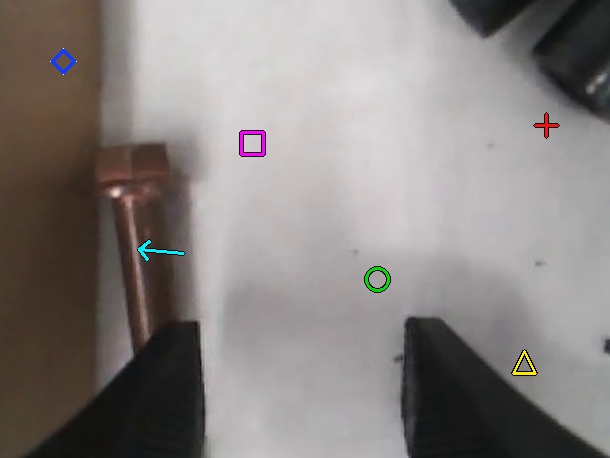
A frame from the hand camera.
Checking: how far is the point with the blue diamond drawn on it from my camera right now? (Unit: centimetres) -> The point with the blue diamond drawn on it appears at a camera distance of 13.2 cm.
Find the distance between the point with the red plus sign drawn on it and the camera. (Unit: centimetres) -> The point with the red plus sign drawn on it has a depth from the camera of 11.9 cm.
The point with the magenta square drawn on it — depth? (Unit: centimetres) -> The camera's distance to the point with the magenta square drawn on it comes out to 13.5 cm.
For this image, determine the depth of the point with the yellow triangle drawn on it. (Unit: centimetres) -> The estimated depth of the point with the yellow triangle drawn on it from the camera is 12.4 cm.
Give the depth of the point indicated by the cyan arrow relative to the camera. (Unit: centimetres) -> The camera's distance to the point indicated by the cyan arrow comes out to 13.3 cm.
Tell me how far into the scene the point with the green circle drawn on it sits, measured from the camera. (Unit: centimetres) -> The point with the green circle drawn on it sits 13.0 cm from the camera.
